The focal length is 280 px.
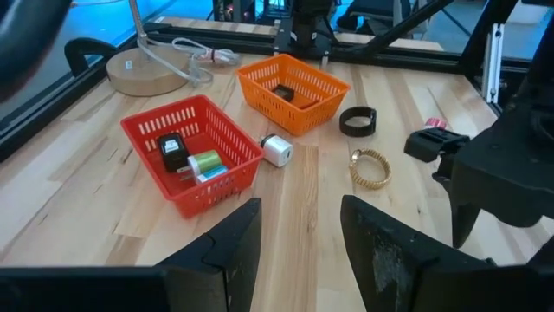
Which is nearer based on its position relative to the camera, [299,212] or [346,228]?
[346,228]

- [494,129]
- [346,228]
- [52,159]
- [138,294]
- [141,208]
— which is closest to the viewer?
[138,294]

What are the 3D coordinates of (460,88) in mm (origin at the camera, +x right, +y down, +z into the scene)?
(365, -141, 560)

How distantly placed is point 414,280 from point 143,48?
1.764 ft

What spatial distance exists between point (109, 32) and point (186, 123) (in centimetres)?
309.4

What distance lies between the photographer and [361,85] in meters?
0.547

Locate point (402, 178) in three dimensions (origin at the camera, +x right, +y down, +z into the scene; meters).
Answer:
(0.164, 0.027, 0.369)

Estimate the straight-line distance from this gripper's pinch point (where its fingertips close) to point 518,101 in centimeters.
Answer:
17.7

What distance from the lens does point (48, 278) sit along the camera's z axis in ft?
0.112

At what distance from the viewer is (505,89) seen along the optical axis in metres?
0.613

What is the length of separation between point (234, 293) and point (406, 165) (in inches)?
14.82

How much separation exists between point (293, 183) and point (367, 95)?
26.6 cm

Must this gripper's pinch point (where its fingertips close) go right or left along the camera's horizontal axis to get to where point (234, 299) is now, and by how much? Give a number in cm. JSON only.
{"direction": "left", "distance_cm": 2.0}

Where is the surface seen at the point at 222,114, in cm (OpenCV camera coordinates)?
(-7.1, -5.6, 35.8)

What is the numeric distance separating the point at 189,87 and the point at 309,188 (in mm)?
307

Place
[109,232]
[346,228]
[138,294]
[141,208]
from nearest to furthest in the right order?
[138,294] → [346,228] → [109,232] → [141,208]

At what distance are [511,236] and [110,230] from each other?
44.0 centimetres

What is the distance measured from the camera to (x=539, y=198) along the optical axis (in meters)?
0.141

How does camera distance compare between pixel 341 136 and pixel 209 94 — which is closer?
pixel 341 136

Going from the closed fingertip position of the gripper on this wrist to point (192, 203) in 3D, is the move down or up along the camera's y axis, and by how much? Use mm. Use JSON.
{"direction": "down", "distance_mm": 27}

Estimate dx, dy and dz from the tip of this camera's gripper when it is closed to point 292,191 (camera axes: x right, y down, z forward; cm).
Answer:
(0.6, 2.2, 23.4)

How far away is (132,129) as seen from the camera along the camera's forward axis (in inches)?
13.56

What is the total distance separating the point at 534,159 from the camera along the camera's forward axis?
0.154 metres

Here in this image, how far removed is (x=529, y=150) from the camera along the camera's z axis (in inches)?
6.28

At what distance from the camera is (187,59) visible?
20.49 inches

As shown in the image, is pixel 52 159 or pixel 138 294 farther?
pixel 52 159

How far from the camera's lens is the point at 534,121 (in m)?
0.172
